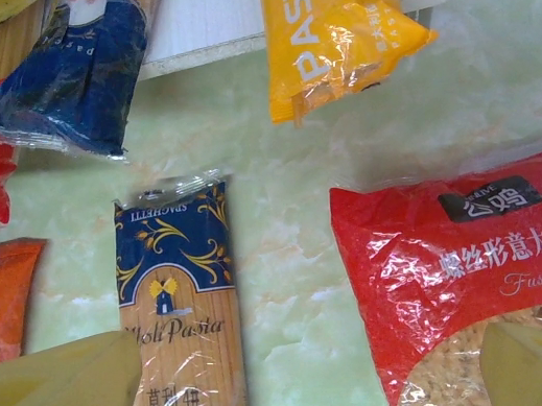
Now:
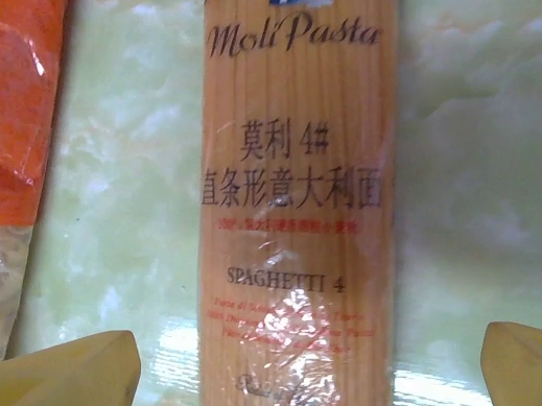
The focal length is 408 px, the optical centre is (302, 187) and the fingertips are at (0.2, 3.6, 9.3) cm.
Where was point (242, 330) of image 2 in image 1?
out of view
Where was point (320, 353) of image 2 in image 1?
out of view
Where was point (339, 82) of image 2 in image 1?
[202, 360]
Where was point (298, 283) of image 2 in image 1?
out of view
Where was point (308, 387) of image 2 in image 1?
out of view
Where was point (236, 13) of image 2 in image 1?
[138, 319]
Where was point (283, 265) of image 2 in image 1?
out of view
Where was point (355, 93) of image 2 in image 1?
[212, 365]
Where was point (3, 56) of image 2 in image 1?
out of view
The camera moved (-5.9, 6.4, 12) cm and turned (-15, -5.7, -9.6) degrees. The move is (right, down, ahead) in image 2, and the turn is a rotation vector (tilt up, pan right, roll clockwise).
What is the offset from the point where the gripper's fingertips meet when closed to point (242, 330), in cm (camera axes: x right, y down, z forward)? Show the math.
Same point in image 1: out of view, so can't triangulate
Estimated depth: about 15.0 cm
Right of the camera = (x - centre x) * depth / focal length = (242 - 302) * 15.0 / 408 = -2.2 cm
Down from the camera = (y - centre y) * depth / focal length = (330 - 187) * 15.0 / 408 = 5.3 cm
From the fingertips = (right, down, depth) - fingertips = (-2.2, 5.3, 15.0) - (0.2, 3.6, 9.3) = (-2.4, 1.7, 5.7) cm
Between the fingers? no
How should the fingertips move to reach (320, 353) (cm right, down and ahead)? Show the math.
Same point in image 1: out of view, so can't triangulate
Estimated depth: about 14.1 cm
Right of the camera = (x - centre x) * depth / focal length = (320 - 302) * 14.1 / 408 = 0.6 cm
Down from the camera = (y - centre y) * depth / focal length = (353 - 187) * 14.1 / 408 = 5.7 cm
From the fingertips = (right, down, depth) - fingertips = (0.6, 5.7, 14.1) - (0.2, 3.6, 9.3) = (0.4, 2.1, 4.8) cm
Between the fingers? no
